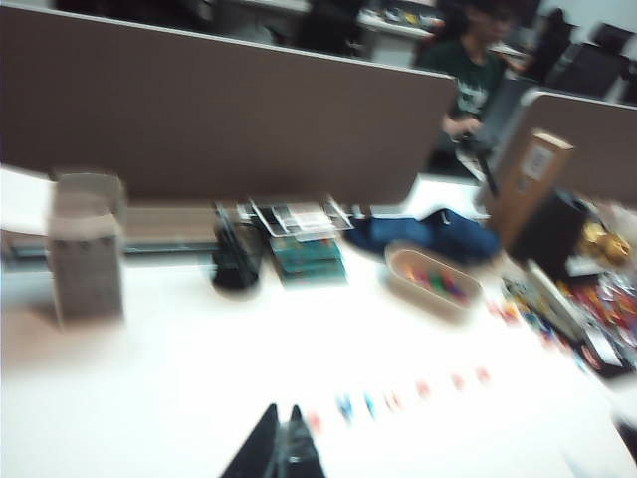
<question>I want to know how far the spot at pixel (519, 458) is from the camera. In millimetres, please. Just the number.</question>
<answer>617</answer>
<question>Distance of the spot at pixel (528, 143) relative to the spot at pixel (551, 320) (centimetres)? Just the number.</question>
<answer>36</answer>
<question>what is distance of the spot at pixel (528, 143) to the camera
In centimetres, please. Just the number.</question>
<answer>95</answer>
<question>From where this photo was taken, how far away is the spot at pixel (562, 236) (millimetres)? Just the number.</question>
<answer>995</answer>
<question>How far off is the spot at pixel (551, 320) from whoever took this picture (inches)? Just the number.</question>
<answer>35</answer>
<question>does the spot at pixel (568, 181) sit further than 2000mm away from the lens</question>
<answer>No.</answer>
